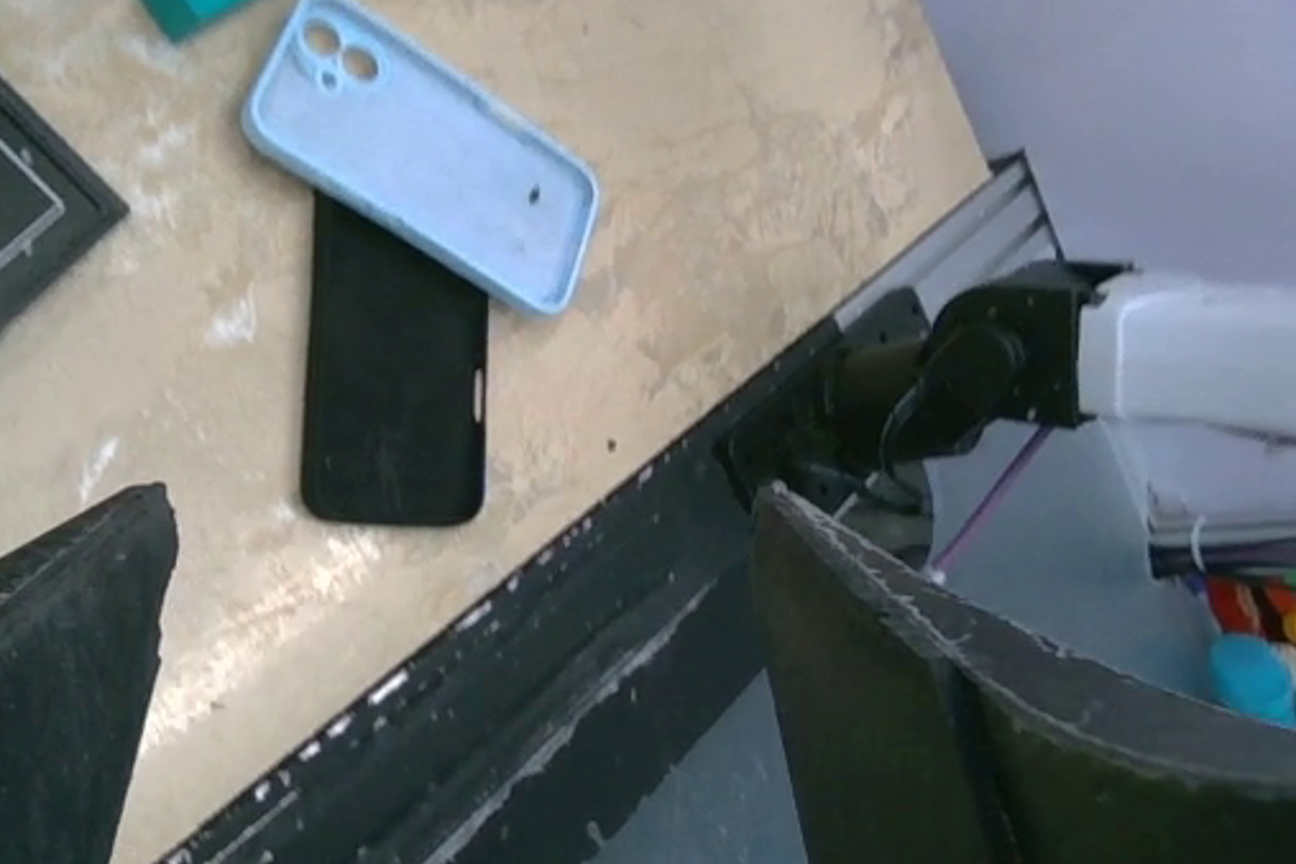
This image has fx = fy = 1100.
Q1. Sanity check: how long is the black phone case really? Answer in a sentence.
A1. The estimate for the length of the black phone case is 11.2 centimeters.

Q2. depth from camera for the black phone case
Answer in a sentence.
A2. From the lens, the black phone case is about 42.5 centimeters away.

Q3. What is the distance between the camera and the light-blue phone? Answer in a sentence.
A3. The camera sees the light-blue phone at a depth of 44.5 centimeters.

Q4. Looking at this picture, how long is the light-blue phone? Answer in a sentence.
A4. The estimated length of the light-blue phone is 15.4 centimeters.

